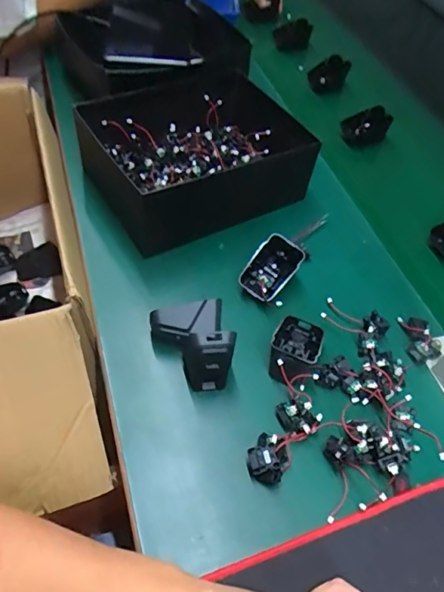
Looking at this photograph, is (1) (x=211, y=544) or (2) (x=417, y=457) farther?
(2) (x=417, y=457)

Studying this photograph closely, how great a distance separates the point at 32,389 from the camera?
40.8 cm

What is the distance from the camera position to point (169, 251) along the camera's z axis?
0.536m

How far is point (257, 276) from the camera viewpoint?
0.503 metres

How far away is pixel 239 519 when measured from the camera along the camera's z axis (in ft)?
1.229

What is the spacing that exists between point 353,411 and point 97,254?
33.5 centimetres

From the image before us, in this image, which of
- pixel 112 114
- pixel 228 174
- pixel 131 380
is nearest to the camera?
pixel 131 380

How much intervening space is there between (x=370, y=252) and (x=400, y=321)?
10.2 centimetres

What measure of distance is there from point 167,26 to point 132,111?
0.228 meters

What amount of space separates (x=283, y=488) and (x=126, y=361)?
0.184m

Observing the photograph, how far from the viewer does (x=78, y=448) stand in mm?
424

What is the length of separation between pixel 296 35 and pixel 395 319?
598 millimetres

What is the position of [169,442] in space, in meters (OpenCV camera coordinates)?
(-0.046, 0.127, 0.406)

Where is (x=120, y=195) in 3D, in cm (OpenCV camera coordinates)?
(-12.0, -11.9, 55.4)

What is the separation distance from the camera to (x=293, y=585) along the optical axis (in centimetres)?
34.3

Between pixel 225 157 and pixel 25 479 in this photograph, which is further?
pixel 225 157

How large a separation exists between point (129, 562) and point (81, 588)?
0.117 ft

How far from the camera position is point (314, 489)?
39.2cm

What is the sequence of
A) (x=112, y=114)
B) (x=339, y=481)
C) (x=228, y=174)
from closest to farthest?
(x=339, y=481) < (x=228, y=174) < (x=112, y=114)

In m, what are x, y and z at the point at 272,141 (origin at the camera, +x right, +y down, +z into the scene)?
(0.067, -0.204, 0.617)

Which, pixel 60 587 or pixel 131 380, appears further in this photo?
pixel 131 380

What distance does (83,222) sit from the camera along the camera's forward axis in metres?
0.574

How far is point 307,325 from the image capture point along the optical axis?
1.564 feet
